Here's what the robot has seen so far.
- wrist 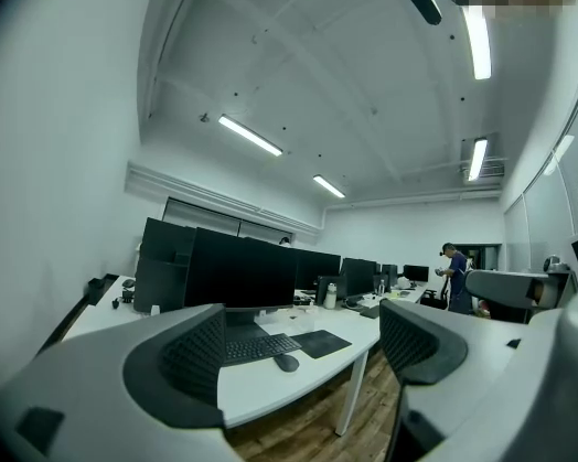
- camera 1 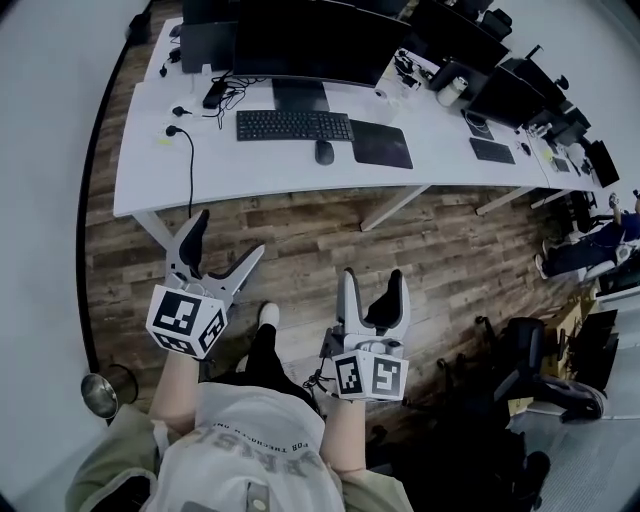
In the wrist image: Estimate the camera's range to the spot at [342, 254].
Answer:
approx. 4.77 m
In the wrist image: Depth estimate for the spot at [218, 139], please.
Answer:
approx. 3.24 m
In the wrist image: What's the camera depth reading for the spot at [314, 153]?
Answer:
approx. 3.47 m
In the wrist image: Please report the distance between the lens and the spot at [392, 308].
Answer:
approx. 0.07 m
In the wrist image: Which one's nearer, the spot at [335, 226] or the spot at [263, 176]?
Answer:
the spot at [263, 176]
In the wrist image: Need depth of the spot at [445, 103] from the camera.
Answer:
approx. 1.48 m
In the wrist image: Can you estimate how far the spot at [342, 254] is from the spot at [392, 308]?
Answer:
approx. 4.99 m
